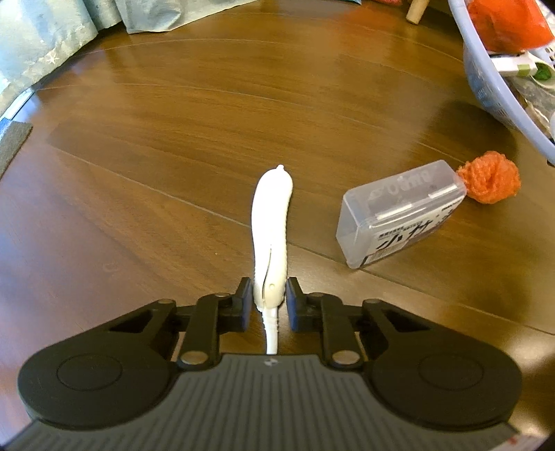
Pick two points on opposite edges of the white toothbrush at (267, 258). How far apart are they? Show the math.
Real size ≈ 2.0 cm
Edge pixels: (254, 258), (287, 260)
Size in pixels = √((287 − 254)² + (260 − 258)²) = 33 px
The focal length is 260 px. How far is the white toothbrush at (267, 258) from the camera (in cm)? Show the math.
Depth = focal length × real size ÷ size in pixels = 260 × 2.0 ÷ 33 = 15.8 cm
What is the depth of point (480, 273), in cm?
16.8
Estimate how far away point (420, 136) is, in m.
0.226
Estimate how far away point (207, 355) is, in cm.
6.5
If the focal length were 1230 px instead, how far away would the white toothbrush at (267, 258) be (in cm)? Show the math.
Depth = focal length × real size ÷ size in pixels = 1230 × 2.0 ÷ 33 = 74.5 cm
